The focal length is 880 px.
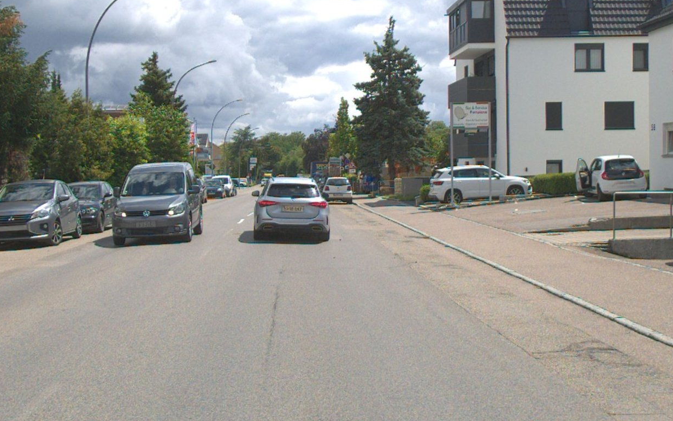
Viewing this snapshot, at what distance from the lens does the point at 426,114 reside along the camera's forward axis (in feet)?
218

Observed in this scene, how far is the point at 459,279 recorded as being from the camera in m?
13.4

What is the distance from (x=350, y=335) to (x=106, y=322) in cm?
262

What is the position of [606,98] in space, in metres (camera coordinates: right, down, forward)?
(13.64, -5.39, 44.81)

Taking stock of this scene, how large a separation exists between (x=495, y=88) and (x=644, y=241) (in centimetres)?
2946

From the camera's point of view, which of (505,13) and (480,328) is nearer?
(480,328)

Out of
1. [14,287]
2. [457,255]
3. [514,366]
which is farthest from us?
[457,255]

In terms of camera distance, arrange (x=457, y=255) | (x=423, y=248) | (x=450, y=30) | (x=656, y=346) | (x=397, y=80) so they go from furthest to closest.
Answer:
1. (x=397, y=80)
2. (x=450, y=30)
3. (x=423, y=248)
4. (x=457, y=255)
5. (x=656, y=346)

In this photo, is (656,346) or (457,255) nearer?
(656,346)

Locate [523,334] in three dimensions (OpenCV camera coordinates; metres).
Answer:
(1.84, 1.16, 8.78)

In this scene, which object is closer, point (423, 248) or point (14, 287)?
point (14, 287)

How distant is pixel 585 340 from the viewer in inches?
336

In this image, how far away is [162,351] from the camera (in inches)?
306

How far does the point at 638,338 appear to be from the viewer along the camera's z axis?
8.64 meters

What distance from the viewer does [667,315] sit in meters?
9.62

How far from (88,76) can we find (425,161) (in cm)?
3343

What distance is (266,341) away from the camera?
822 cm

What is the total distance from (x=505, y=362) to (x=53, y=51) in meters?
22.2

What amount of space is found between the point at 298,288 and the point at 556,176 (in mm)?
25959

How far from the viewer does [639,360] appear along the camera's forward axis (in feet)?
24.8

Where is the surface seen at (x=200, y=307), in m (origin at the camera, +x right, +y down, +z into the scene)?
(-1.57, 1.06, 10.14)

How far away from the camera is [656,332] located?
8.80 metres

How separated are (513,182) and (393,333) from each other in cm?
2950
